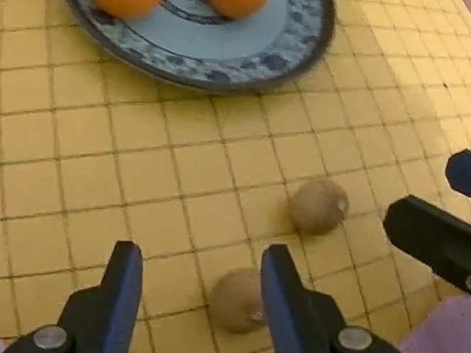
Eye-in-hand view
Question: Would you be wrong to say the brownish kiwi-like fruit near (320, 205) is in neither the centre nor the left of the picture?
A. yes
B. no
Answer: B. no

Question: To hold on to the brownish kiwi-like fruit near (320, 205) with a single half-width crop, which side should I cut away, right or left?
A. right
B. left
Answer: B. left

